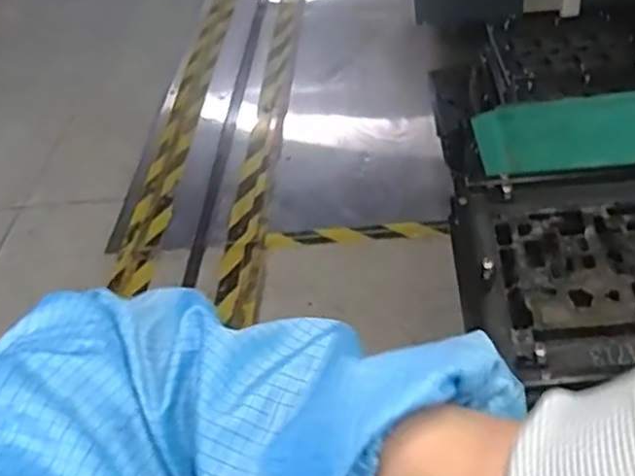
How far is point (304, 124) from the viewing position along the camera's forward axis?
83.56 inches

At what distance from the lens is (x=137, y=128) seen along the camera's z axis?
6.709 feet

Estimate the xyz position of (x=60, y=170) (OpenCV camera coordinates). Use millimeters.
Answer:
(-664, -186, 1951)

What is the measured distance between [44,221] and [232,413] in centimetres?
171.8

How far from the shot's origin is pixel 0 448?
0.843 ft

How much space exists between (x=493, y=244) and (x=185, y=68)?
1891 mm

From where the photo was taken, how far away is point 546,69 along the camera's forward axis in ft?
3.533

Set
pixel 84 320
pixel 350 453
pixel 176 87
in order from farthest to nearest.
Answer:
pixel 176 87 > pixel 84 320 > pixel 350 453

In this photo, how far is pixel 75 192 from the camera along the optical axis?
1.890 m

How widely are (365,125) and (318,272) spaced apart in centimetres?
80.4

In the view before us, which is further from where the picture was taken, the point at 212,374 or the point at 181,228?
the point at 181,228

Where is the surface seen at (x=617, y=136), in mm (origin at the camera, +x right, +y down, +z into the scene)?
(282, -96, 606)

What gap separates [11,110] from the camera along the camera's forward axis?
2103 mm

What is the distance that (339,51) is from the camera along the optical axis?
2.150 m

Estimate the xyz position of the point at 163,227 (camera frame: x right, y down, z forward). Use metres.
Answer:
(-0.356, -0.030, 1.736)

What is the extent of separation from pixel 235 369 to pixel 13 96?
2.074 metres

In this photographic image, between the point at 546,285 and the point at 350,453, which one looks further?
the point at 546,285

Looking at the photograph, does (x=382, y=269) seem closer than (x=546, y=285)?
No

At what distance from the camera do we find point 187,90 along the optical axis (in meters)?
2.130

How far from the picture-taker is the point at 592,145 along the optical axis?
608mm

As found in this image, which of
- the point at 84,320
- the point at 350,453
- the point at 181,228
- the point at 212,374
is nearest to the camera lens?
the point at 350,453

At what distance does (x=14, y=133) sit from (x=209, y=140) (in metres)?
0.543

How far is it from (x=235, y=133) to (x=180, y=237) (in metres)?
0.397
